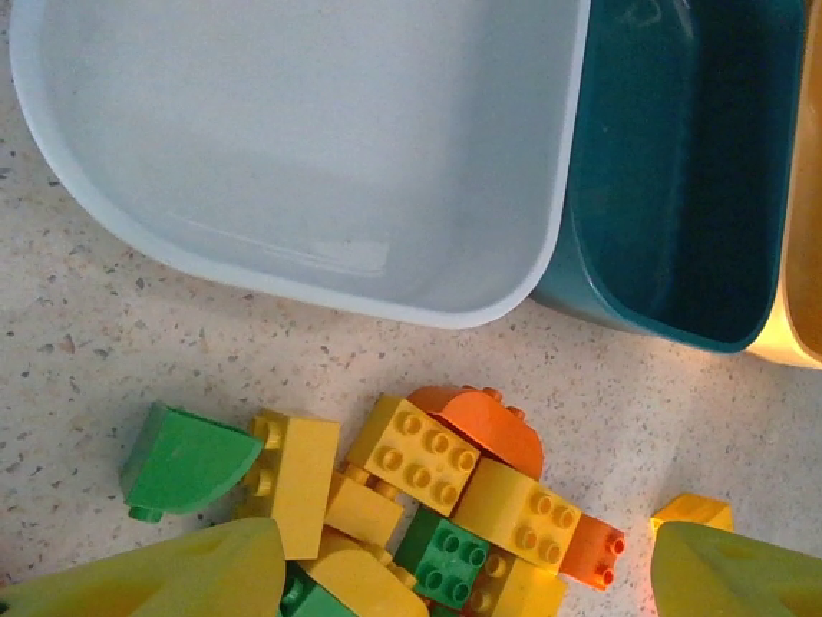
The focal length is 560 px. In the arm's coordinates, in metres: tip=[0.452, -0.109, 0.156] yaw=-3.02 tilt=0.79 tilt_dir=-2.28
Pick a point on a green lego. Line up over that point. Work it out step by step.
Green lego: pixel (313, 613)
Going straight down, the gripper lands at: (265, 454)
Offset right in the picture: about 0.017 m
Offset up in the picture: about -0.057 m
Picture right, in the arm's axes = (cos(yaw), sin(yaw)) = (cos(-3.02), sin(-3.02)) = (-0.993, -0.121)
Picture up, in the arm's axes = (-sin(yaw), cos(yaw)) = (0.121, -0.993)
Move = offset right * picture right + offset up * picture up = 0.017 * (-0.993, -0.121) + (-0.057) * (0.121, -0.993) = (-0.024, 0.055) m
Target = tip + move = (0.452, -0.109) + (-0.024, 0.055) = (0.428, -0.054) m
Distance to move = sqrt((-0.024)^2 + 0.055^2) = 0.060 m
Lined up before the move (within 0.02 m)? 0.060 >= 0.02, so no
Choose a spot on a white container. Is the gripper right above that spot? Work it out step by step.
White container: pixel (346, 154)
Going straight down, the gripper lands at: (265, 454)
Offset right in the picture: about 0.038 m
Offset up in the picture: about 0.116 m
Picture right, in the arm's axes = (cos(yaw), sin(yaw)) = (cos(-3.02), sin(-3.02)) = (-0.993, -0.121)
Picture up, in the arm's axes = (-sin(yaw), cos(yaw)) = (0.121, -0.993)
Move = offset right * picture right + offset up * picture up = 0.038 * (-0.993, -0.121) + 0.116 * (0.121, -0.993) = (-0.024, -0.120) m
Target = tip + move = (0.452, -0.109) + (-0.024, -0.120) = (0.428, -0.229) m
Distance to move = sqrt((-0.024)^2 + (-0.120)^2) = 0.122 m
Lined up (within 0.02 m)? 0.122 >= 0.02, so no
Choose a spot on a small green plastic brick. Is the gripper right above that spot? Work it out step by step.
Small green plastic brick: pixel (438, 551)
Going straight down, the gripper lands at: (265, 454)
Offset right in the picture: about 0.077 m
Offset up in the picture: about -0.050 m
Picture right, in the arm's axes = (cos(yaw), sin(yaw)) = (cos(-3.02), sin(-3.02)) = (-0.993, -0.121)
Picture up, in the arm's axes = (-sin(yaw), cos(yaw)) = (0.121, -0.993)
Move = offset right * picture right + offset up * picture up = 0.077 * (-0.993, -0.121) + (-0.050) * (0.121, -0.993) = (-0.083, 0.040) m
Target = tip + move = (0.452, -0.109) + (-0.083, 0.040) = (0.369, -0.069) m
Distance to move = sqrt((-0.083)^2 + 0.040^2) = 0.092 m
Lined up (within 0.02 m)? 0.092 >= 0.02, so no
